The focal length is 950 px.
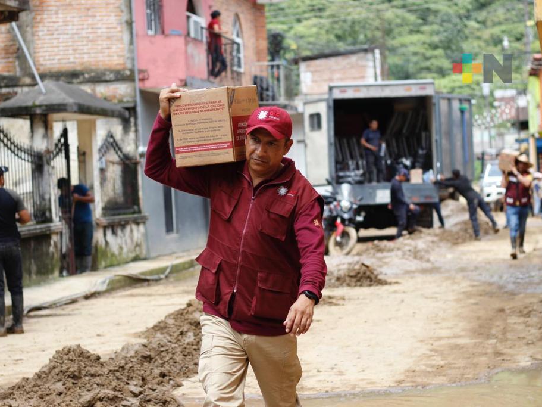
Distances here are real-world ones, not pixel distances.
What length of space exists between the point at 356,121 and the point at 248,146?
21255 mm

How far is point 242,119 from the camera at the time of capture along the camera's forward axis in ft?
16.4

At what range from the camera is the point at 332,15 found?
174 ft

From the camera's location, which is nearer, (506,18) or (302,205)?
(302,205)

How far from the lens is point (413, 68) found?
5365 centimetres

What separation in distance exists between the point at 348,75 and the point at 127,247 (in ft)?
88.1

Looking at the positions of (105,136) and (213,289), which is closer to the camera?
(213,289)

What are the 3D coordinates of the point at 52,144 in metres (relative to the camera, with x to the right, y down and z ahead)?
(-3.78, -1.02, 16.42)

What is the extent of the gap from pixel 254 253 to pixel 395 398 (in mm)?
2803

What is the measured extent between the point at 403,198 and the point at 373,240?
2.52 metres

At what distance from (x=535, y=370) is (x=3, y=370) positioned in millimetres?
4625

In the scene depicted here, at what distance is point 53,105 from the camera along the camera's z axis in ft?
51.3

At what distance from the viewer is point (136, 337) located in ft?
33.3

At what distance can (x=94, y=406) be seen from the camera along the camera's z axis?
6398 millimetres

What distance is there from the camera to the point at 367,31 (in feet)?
175

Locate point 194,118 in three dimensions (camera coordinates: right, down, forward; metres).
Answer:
(-0.39, -0.44, 4.90)

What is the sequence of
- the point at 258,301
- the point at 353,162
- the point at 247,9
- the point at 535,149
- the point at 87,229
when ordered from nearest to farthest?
1. the point at 258,301
2. the point at 87,229
3. the point at 353,162
4. the point at 247,9
5. the point at 535,149

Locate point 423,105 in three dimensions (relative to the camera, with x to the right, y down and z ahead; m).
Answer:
(3.94, -2.52, 24.62)

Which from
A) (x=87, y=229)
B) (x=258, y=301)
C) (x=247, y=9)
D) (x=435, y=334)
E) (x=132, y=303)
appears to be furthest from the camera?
(x=247, y=9)

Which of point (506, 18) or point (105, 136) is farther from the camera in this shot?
point (506, 18)

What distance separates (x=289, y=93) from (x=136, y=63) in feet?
38.5

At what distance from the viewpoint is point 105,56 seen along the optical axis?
65.4ft

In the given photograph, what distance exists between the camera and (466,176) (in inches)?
948
